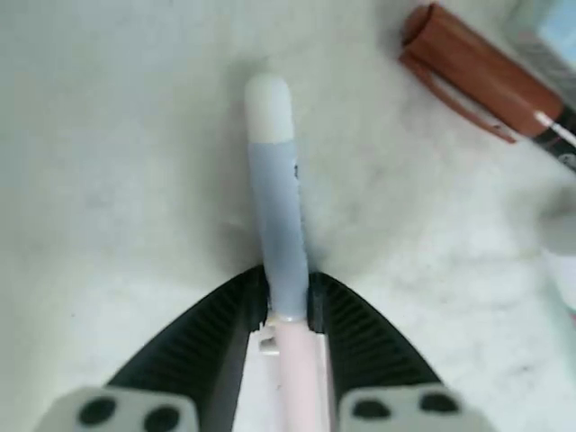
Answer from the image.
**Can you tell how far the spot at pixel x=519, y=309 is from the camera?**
About 13.0cm.

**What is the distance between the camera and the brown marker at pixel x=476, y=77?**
I'd estimate 9.3cm.

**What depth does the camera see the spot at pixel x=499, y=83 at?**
It's roughly 9.3cm from the lens.

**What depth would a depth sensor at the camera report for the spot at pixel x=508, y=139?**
It's 10.3cm away.

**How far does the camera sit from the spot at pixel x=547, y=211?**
Close to 11.8cm.

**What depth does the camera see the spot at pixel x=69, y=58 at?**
Close to 9.9cm.

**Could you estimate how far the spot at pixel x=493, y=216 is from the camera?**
Depth: 11.8cm.

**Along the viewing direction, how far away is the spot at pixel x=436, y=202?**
Estimated at 11.6cm.

